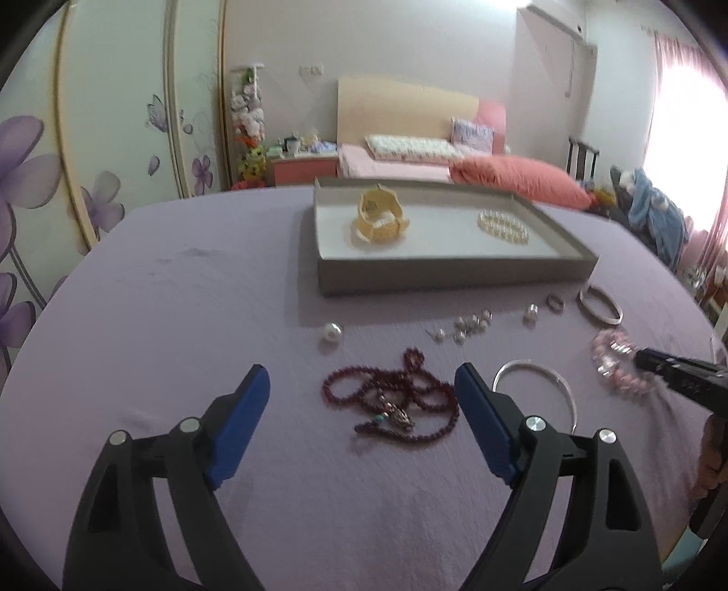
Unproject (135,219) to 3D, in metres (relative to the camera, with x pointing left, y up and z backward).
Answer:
(0.385, 0.131, -0.342)

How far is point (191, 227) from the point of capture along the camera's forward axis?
312 millimetres

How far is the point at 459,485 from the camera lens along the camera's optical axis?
4.53 inches

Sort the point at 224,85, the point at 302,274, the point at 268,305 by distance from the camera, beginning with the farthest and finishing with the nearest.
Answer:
the point at 224,85 > the point at 302,274 > the point at 268,305

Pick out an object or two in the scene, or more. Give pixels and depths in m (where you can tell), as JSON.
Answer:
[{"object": "grey tray", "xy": [455, 272], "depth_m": 0.224}, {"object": "pearl bracelet", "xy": [503, 224]}, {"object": "large pearl", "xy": [331, 332], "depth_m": 0.185}, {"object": "yellow band", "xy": [380, 217]}, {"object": "dark red bead necklace", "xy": [391, 400]}]

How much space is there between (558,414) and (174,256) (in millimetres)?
385

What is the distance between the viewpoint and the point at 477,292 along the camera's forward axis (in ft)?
0.780

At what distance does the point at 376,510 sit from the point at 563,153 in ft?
11.365

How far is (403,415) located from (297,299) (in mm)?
122

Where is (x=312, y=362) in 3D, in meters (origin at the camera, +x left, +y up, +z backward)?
(0.033, -0.042, -0.174)

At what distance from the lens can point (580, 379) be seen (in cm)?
16.3

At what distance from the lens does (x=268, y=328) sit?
7.55 inches

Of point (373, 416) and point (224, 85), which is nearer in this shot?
point (373, 416)

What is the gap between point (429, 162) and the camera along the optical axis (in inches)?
66.92

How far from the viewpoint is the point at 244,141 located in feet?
5.508

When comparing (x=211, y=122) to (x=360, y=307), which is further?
(x=211, y=122)

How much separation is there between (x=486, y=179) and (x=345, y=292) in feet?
4.168

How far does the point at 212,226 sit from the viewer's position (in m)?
0.313
